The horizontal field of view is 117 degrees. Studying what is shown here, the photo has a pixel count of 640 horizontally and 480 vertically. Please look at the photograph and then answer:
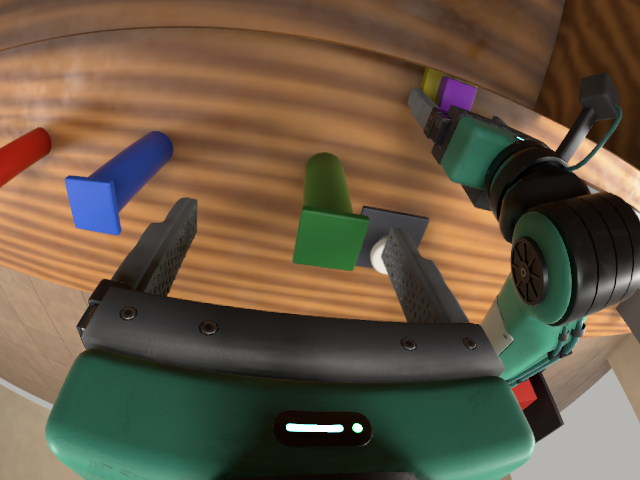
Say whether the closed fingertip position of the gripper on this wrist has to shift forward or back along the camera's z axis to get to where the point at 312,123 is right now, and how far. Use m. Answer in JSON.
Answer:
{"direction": "forward", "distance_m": 0.152}

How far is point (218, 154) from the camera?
13.11 inches

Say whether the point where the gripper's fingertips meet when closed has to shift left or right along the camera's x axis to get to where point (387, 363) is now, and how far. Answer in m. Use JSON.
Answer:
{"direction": "right", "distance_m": 0.030}

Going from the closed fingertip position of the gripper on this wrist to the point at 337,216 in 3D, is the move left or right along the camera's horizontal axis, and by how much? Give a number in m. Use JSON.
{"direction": "right", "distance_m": 0.026}

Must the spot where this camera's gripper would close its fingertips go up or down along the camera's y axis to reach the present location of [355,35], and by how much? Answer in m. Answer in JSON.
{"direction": "up", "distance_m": 0.172}

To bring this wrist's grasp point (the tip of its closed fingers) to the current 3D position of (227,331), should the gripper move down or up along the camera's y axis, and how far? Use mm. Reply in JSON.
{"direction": "down", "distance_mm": 27}

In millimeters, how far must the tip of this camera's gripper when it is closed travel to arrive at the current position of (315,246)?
72

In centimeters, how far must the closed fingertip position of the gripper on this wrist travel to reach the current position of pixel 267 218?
22.7

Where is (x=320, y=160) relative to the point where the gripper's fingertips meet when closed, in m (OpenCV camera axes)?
(0.014, -0.076, 0.152)

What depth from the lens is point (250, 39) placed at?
262mm

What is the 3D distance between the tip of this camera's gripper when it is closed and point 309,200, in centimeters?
9.6

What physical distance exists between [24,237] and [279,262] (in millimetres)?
484

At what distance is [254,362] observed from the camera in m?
0.063

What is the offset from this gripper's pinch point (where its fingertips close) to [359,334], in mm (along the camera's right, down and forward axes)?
(24, 30, -87)

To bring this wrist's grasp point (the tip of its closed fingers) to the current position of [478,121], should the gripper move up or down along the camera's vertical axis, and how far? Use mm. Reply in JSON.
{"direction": "up", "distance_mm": 80}

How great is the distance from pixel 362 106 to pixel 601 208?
9.74 inches

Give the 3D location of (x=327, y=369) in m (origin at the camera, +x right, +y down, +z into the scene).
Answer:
(0.002, 0.029, 0.065)

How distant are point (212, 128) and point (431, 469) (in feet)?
1.133

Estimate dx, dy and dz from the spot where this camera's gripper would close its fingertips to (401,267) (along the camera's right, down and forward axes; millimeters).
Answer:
(53, 19, -16)

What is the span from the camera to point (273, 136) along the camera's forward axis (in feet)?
1.062
